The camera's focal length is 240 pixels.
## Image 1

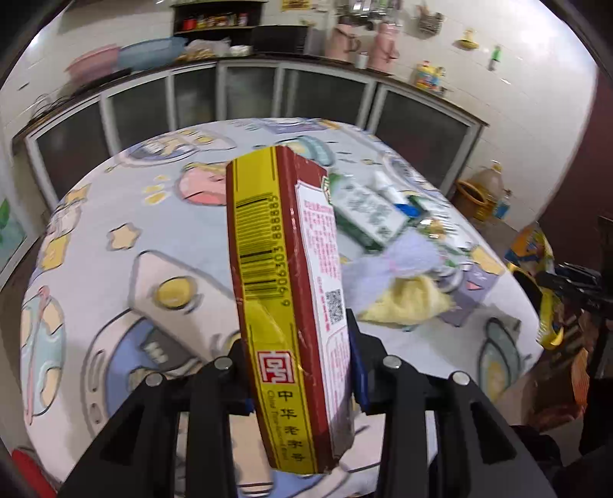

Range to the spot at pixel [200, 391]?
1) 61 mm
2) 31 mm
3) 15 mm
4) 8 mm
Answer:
1
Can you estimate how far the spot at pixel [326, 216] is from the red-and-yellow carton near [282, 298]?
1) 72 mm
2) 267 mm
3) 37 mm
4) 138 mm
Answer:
3
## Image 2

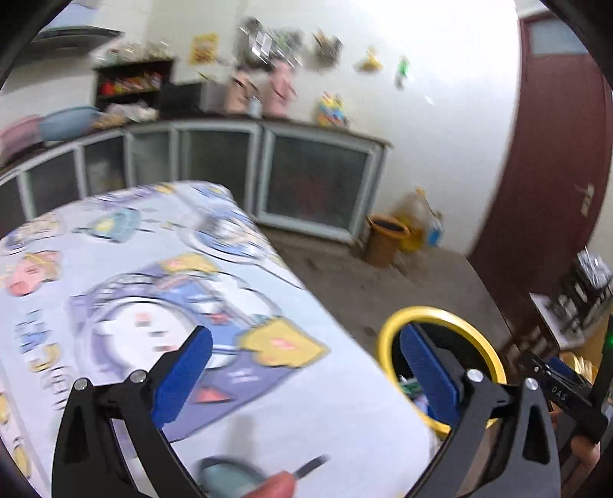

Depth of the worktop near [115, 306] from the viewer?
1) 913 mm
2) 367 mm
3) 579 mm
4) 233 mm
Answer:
4
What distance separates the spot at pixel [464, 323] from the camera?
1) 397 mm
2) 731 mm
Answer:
1
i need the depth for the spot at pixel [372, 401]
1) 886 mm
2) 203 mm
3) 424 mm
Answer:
2
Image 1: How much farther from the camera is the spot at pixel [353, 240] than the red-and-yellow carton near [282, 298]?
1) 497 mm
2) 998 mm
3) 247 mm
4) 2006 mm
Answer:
3
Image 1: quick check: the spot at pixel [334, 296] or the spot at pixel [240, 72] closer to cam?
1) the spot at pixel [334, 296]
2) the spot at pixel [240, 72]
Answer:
1
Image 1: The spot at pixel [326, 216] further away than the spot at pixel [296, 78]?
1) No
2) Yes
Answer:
1
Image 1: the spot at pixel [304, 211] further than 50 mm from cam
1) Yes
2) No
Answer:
1
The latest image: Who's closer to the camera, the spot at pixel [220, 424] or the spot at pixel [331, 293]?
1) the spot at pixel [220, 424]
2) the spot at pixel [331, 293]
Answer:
1
